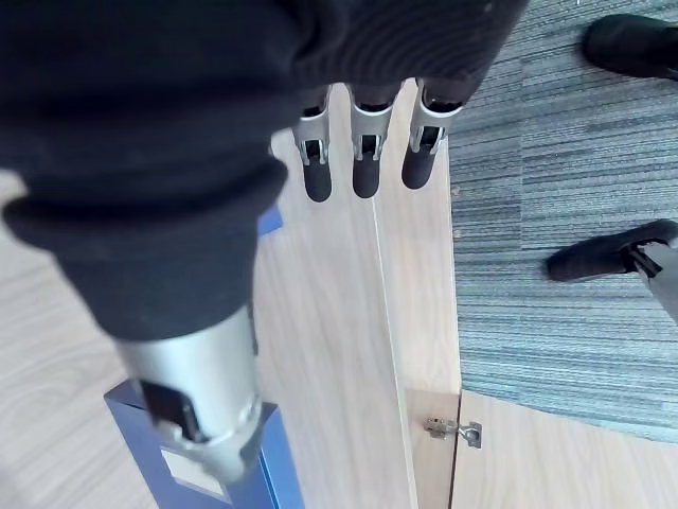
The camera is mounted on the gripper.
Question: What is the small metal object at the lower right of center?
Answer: A cabinet hinge

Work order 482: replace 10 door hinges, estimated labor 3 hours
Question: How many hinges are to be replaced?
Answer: 10 hinges

Question: Given point (538, 347) and point (81, 46), return the one closer to the camera.
Answer: That's point (81, 46).

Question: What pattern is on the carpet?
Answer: Thin streaky stripes

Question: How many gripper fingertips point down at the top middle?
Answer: Three

Question: Give me the depth of the blue folder located at (281, 472).
Answer: 31.5 centimeters from the camera.

Question: Which is further off, point (269, 242) or point (641, 217)?
Answer: Probably point (641, 217).

